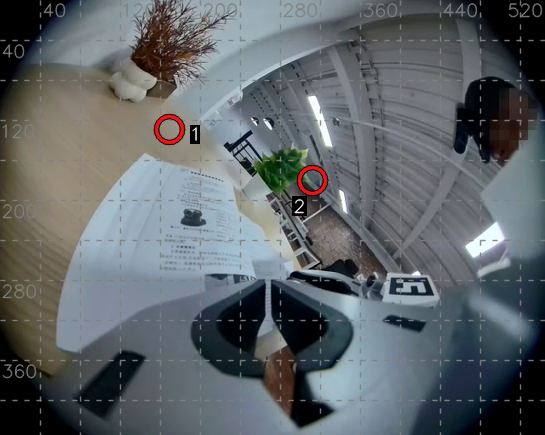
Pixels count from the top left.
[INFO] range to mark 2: 4.8 meters
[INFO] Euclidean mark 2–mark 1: 5.0 meters
